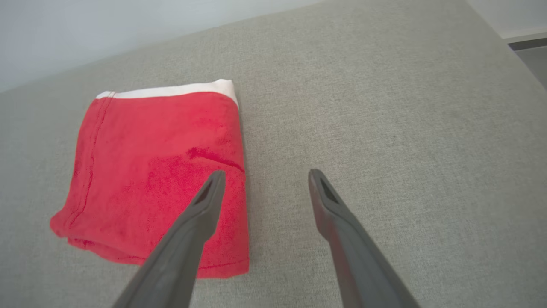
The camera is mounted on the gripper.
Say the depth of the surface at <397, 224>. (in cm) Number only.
17.8

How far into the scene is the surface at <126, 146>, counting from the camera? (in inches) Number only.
7.3

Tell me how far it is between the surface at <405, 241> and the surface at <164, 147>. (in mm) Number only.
221

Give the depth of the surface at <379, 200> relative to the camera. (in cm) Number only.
18.6

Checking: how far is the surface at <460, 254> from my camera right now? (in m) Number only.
0.166

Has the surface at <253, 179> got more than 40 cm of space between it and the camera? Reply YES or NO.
NO.

